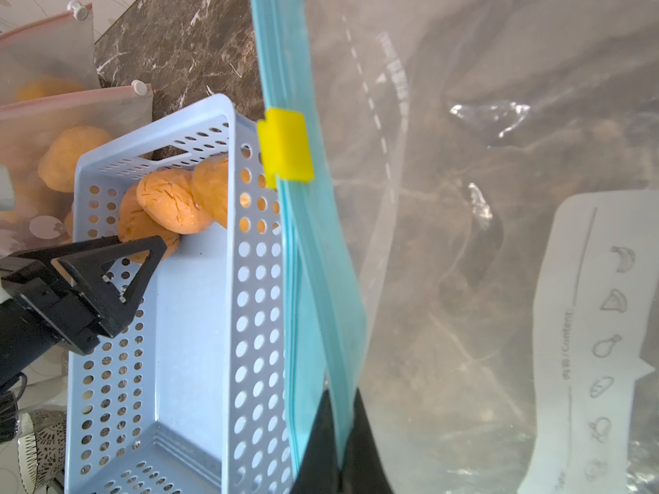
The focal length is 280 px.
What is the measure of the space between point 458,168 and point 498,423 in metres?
0.14

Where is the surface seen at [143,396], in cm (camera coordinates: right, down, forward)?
(-22.3, 16.8, 34.3)

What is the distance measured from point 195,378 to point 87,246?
166 mm

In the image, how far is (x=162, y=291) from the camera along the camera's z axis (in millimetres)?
352

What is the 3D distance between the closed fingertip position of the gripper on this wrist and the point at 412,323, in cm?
10.5

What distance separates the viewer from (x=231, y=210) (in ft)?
0.53

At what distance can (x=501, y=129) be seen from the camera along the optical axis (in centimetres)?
15.9

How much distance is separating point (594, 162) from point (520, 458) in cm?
15.5

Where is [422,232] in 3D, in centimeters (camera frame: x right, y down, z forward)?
(6.3, -0.9, 18.3)

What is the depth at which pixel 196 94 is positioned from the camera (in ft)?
1.09

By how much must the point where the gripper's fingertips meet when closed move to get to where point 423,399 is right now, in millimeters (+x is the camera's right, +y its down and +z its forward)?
(58, 44, 86)

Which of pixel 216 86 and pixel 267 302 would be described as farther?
pixel 216 86

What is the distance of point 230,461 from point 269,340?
0.205ft

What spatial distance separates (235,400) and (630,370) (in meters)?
0.20

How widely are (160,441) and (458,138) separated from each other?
1.457ft

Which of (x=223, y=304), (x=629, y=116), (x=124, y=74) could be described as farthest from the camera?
(x=124, y=74)

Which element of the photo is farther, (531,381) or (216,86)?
(216,86)

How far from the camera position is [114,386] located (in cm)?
32.0

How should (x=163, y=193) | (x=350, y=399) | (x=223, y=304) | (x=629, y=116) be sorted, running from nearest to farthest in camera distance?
(x=350, y=399) → (x=629, y=116) → (x=163, y=193) → (x=223, y=304)

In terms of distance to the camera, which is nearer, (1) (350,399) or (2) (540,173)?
(1) (350,399)

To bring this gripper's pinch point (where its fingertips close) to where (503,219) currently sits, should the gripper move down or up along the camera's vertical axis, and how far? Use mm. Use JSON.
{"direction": "up", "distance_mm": 65}

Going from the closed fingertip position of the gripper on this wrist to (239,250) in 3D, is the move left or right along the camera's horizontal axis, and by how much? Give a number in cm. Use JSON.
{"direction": "left", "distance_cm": 5.7}

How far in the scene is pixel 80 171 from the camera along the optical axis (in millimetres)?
296

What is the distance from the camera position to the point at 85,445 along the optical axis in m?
0.30

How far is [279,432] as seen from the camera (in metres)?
0.19

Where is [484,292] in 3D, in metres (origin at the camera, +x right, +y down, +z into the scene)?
(0.093, 0.025, 0.163)

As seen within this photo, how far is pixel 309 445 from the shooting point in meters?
0.07
